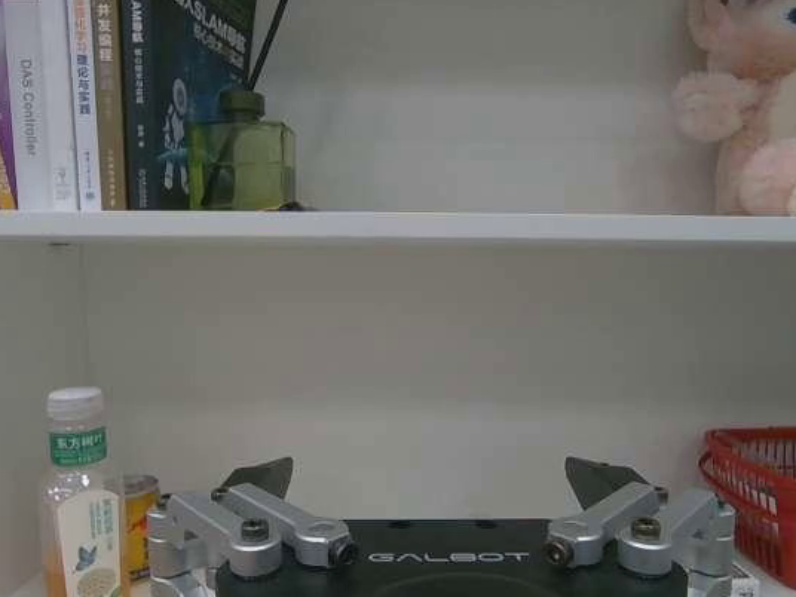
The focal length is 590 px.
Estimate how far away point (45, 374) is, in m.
0.590
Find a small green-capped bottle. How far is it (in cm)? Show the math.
Pixel: (242, 164)
Edges: (189, 149), (294, 149)
Size in the image = 294 - 189 = 105 px
Physical size ≈ 9.3 cm
Distance = focal length · physical size / size in the image = 590 · 9.3 / 105 = 52.3 cm
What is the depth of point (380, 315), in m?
0.673
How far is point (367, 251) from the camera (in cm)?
66.5
